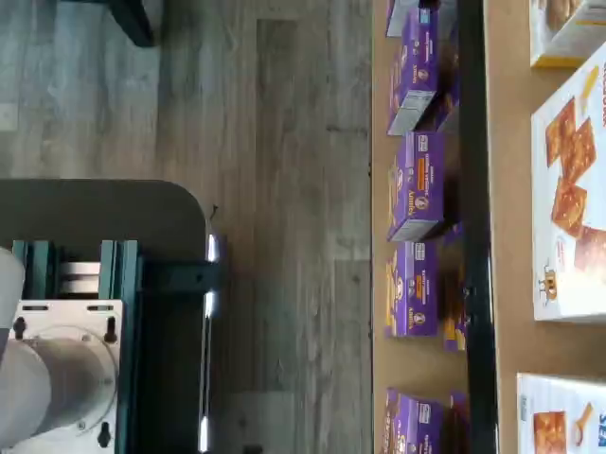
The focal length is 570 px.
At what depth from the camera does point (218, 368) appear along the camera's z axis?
1050mm

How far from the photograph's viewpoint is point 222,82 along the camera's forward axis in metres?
1.132

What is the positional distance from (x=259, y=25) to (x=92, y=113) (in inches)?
14.75

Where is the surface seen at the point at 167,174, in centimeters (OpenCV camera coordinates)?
(-27.8, -12.1, 110.5)

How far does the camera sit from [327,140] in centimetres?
111.1

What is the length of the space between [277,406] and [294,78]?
62.8 cm

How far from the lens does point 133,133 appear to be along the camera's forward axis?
1.119 metres

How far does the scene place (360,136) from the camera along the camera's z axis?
3.647ft

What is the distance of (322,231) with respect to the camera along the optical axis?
3.557 feet

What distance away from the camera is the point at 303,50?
1141mm

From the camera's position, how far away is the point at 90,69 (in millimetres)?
1140

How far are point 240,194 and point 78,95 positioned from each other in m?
0.380

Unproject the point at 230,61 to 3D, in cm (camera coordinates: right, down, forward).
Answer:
(-16.0, -34.9, 113.9)

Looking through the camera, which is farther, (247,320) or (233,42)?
(233,42)

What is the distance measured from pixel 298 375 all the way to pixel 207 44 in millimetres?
670

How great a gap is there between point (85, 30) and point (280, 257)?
0.605 metres

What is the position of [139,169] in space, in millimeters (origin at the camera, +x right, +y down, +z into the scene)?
(-332, -131, 1108)

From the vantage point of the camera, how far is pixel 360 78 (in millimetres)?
1131

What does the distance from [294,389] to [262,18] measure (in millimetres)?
729
